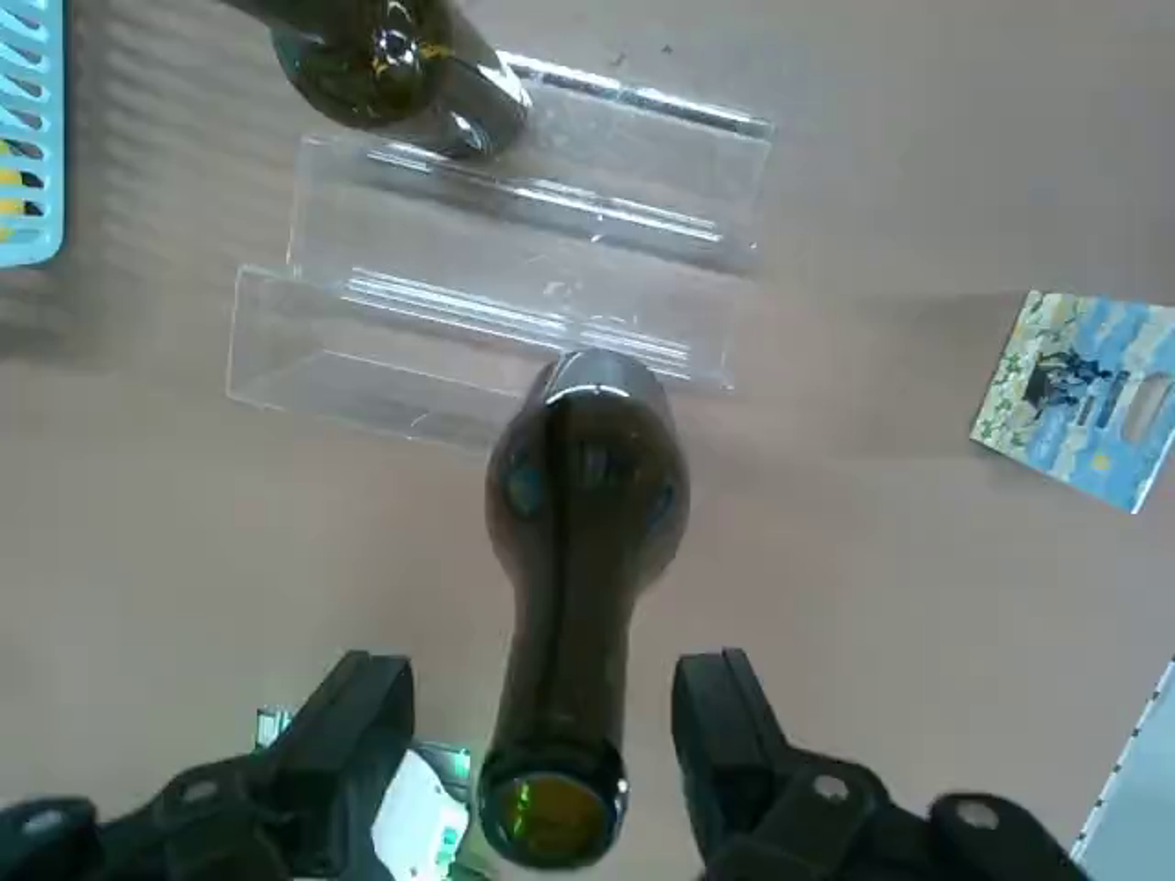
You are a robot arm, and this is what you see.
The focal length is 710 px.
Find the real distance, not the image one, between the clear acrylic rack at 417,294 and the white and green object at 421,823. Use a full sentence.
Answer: The Euclidean distance from the clear acrylic rack at 417,294 to the white and green object at 421,823 measures 18.3 in.
